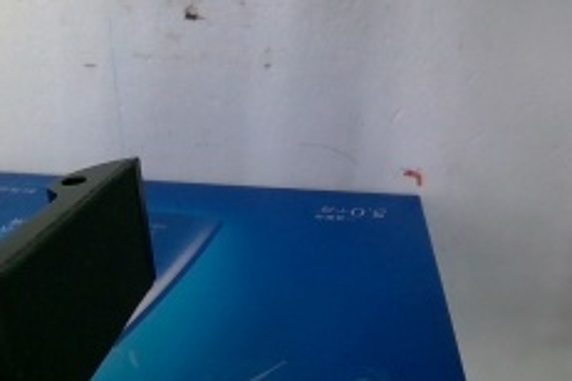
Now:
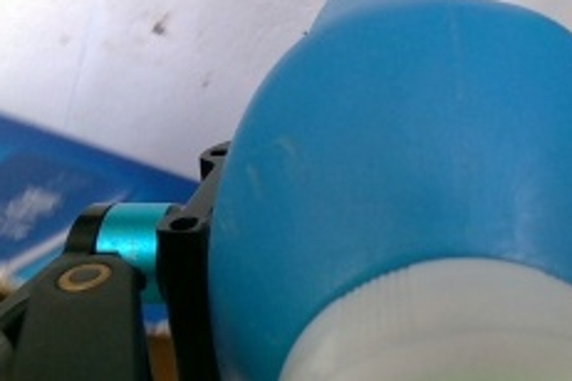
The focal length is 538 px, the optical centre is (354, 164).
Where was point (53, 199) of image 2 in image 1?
hidden
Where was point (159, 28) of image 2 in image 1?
[191, 13]
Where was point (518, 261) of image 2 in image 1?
out of view
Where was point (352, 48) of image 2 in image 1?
moved
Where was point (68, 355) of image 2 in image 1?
on the gripper
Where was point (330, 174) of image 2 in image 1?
moved
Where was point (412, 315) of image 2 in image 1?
out of view
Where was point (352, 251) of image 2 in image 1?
out of view
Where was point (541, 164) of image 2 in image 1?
out of view
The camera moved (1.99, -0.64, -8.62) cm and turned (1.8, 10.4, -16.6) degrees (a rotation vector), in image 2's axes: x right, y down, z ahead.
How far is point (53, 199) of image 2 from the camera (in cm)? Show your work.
Same point in image 1: hidden, so can't triangulate
Depth ≈ 26.4 cm
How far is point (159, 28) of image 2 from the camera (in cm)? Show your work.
Same point in image 1: (191, 13)
Lens distortion: small
Corrected for the turn = (191, 13) rotated by (-1.8, -10.4, 16.6) degrees = (133, -36)
Parallax in y = -36 - 28 = -64 px
Pixels from centre = -36 - 164 = -200 px
Depth = (focal length × move down - pixels from centre × move ahead) / parallax = (538 × (-0.64) - (-200) × (-8.62)) / (-64) = (-344.32 - 1724) / (-64) = -2068.32 / (-64) = 32.3 cm
